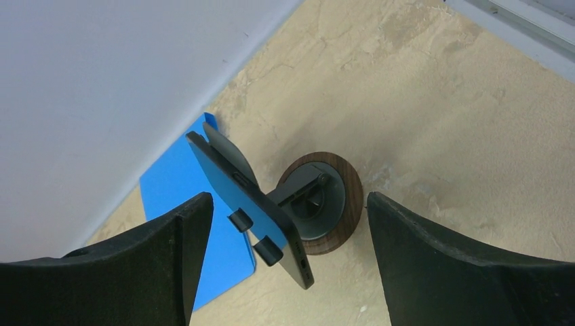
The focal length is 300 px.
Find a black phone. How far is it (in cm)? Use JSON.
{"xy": [268, 219], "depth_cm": 15.9}
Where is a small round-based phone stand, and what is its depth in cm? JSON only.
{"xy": [318, 193], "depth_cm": 25.7}
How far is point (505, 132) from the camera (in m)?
0.197
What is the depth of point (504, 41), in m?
0.214
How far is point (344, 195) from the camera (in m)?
0.244
